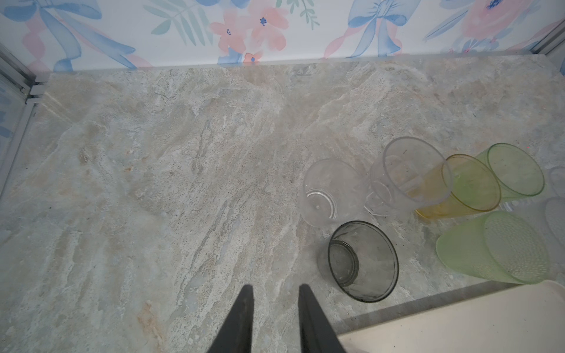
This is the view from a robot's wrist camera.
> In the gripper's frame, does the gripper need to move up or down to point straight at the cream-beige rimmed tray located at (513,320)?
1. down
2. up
1. down
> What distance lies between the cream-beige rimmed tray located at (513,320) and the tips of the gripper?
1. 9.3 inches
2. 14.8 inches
2. 14.8 inches
